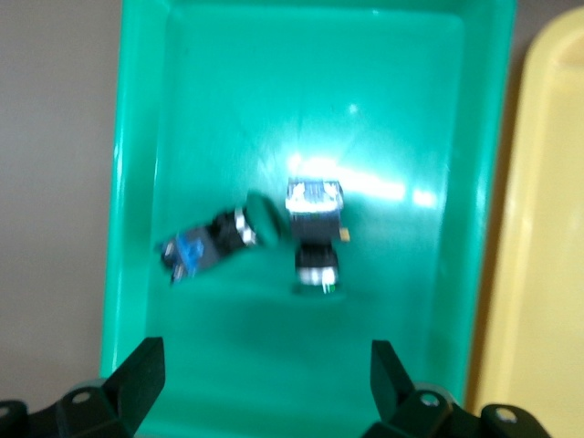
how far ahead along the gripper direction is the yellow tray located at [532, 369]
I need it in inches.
Roughly 2.8 inches.
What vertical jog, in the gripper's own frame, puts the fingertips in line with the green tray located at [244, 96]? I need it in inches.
For the arm to point straight at the green tray located at [244, 96], its up/down shift in the end effector's frame is 5.5 inches up.
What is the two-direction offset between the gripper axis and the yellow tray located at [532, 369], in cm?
Go 17.7 centimeters to the right and 5.2 centimeters down.
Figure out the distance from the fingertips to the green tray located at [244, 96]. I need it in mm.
179 millimeters from the fingertips.
